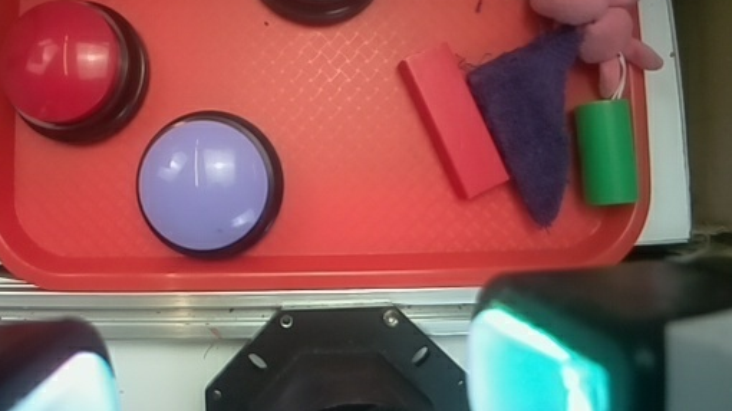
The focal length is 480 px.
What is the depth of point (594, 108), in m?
0.273
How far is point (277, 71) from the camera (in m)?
0.290
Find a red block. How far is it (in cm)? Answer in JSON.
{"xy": [454, 119], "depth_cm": 27.4}
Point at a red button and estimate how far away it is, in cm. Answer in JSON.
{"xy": [72, 66], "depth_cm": 25.5}
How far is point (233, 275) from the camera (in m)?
0.277
